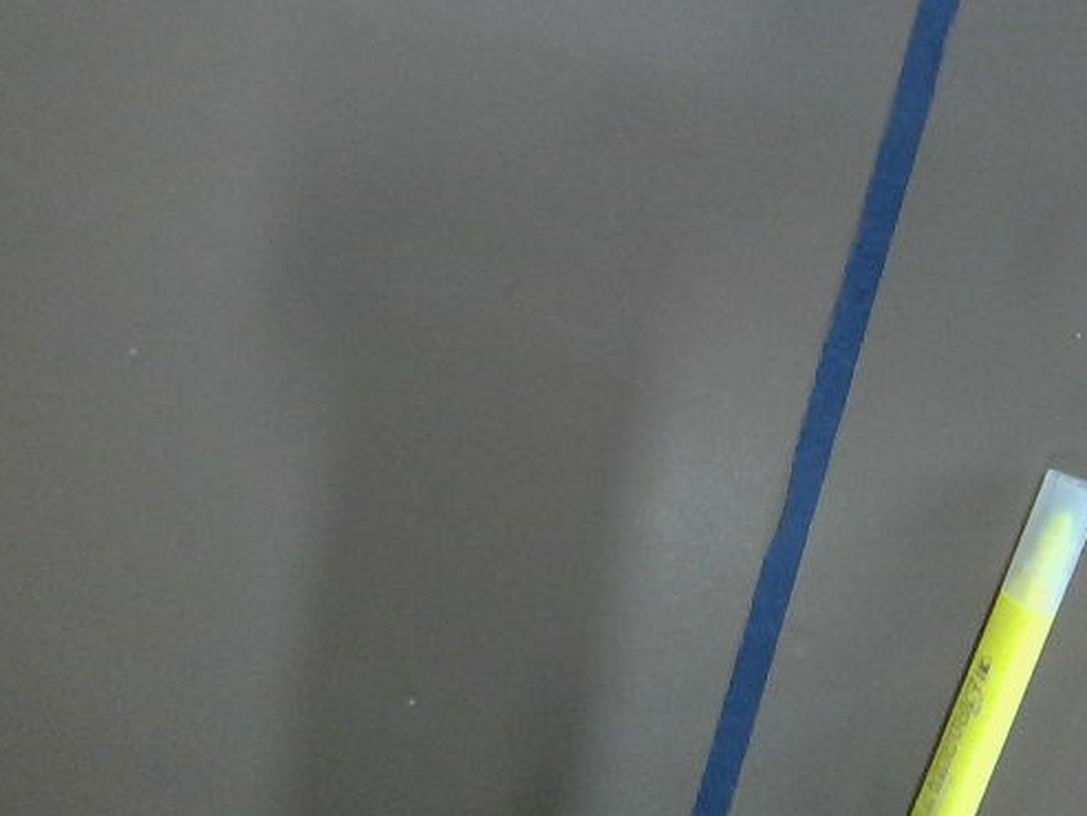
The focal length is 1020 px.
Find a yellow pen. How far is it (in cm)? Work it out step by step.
Position in the image: (1068, 503)
Opposite edges: (977, 644), (1032, 666)
Size in pixels = √((1032 - 977)² + (666 - 644)²) = 59 px
True size ≈ 1.6 cm
Depth = focal length · true size / size in pixels = 1020 · 1.6 / 59 = 27.7 cm
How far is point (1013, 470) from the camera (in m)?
0.280
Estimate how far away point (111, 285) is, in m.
0.295
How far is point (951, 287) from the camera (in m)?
0.275
